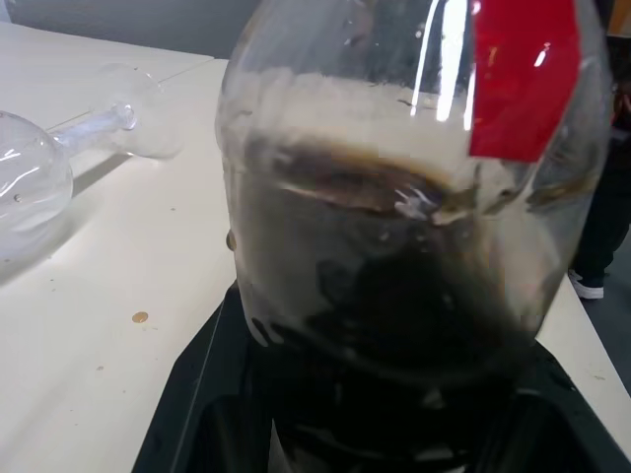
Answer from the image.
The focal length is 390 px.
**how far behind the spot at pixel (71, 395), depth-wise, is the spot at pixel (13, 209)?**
3.2 cm

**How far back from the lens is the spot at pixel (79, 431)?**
12.4 cm

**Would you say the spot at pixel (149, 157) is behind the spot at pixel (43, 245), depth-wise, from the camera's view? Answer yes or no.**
yes

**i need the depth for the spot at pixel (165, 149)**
29.5 cm

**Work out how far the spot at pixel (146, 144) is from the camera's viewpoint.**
28.5 cm

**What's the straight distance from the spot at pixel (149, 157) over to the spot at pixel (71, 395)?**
19.2 cm

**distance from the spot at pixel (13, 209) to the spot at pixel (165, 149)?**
14.2 cm

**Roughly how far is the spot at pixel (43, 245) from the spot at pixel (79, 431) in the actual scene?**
11.0 cm

